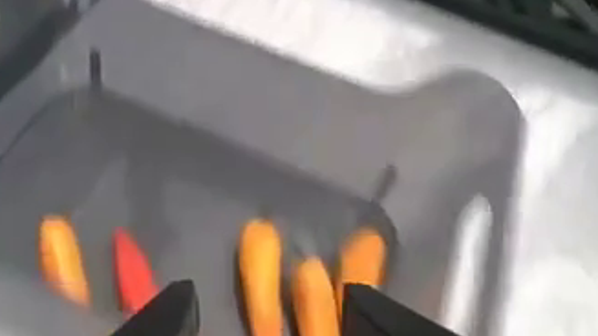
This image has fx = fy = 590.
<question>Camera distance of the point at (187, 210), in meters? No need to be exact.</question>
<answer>Close to 0.25 m.</answer>
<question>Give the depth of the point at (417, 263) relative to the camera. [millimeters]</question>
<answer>About 272 mm from the camera.</answer>
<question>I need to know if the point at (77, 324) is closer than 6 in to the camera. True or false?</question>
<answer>False</answer>
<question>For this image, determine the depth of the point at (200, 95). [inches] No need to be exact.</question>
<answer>Maybe 11 in.</answer>
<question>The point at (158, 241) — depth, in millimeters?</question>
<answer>The camera is 241 mm from the point at (158, 241).</answer>
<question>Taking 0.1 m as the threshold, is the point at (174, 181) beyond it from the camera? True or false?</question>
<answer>True</answer>
